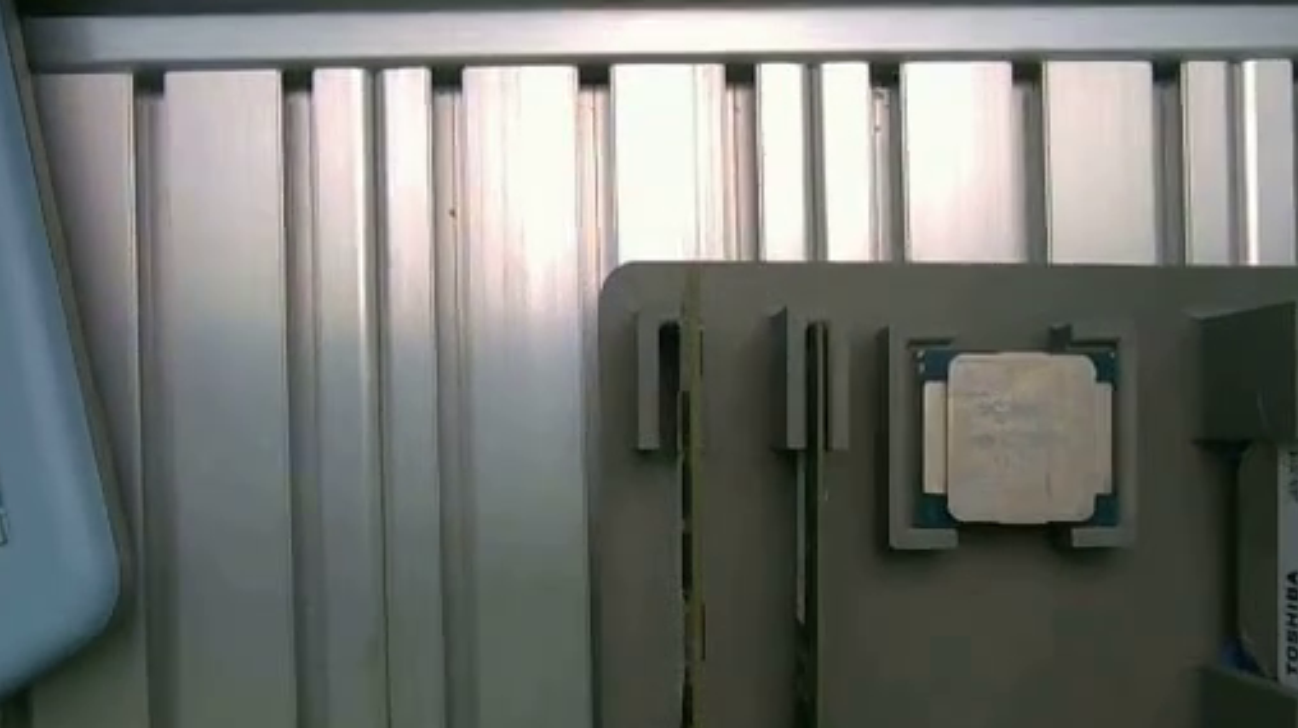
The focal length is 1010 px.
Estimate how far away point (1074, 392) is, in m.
0.253
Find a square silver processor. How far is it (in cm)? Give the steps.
Pixel: (1015, 425)
Endpoints: (926, 439), (1112, 439)
Size in pixels = 1112 - 926 = 186 px
Physical size ~ 4.8 cm
Distance from the camera = focal length * physical size / size in pixels = 1010 * 4.8 / 186 = 26.1 cm
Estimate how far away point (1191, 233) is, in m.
0.276
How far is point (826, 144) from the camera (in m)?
0.274
